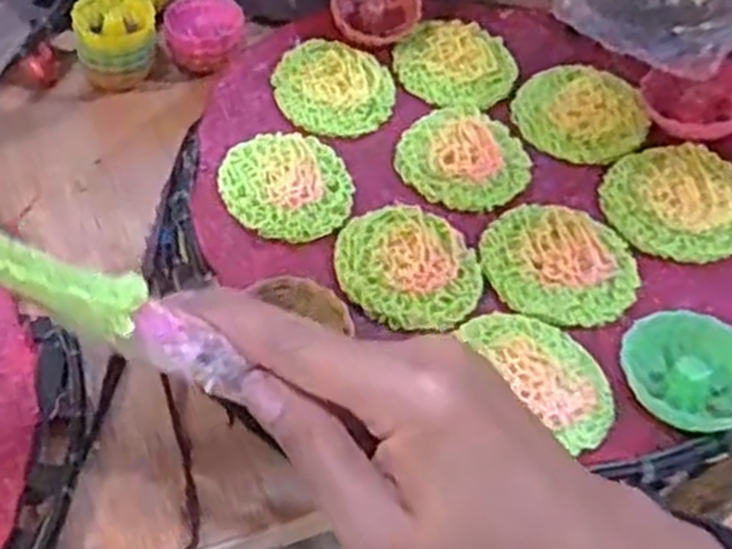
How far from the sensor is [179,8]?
663 millimetres

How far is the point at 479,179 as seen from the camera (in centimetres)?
55.0

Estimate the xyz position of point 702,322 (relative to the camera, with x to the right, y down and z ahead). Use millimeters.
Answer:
(162, 19, 486)

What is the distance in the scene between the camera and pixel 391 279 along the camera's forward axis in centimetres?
50.0

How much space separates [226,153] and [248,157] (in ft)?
0.05

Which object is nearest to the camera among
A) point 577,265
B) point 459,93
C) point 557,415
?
point 557,415

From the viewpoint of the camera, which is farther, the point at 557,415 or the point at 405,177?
the point at 405,177

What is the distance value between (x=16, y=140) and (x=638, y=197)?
1.400 feet

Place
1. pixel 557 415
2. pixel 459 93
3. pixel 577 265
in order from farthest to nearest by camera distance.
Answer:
pixel 459 93
pixel 577 265
pixel 557 415

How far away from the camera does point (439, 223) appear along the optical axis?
526mm

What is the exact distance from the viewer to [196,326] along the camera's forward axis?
25.5cm

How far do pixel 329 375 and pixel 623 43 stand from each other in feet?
1.23

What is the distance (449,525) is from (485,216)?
1.008 ft

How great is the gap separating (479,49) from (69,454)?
374 mm

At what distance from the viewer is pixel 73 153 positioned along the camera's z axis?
60.9 cm

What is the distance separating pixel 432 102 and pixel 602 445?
23.8 centimetres

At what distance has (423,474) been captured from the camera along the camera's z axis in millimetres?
256

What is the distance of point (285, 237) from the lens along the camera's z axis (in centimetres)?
50.6

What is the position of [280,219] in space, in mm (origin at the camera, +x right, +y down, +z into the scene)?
(-51, -34, 511)

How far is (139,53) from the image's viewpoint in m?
0.61

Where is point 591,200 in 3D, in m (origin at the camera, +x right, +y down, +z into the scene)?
(0.130, -0.048, 0.555)

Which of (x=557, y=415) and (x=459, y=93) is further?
(x=459, y=93)
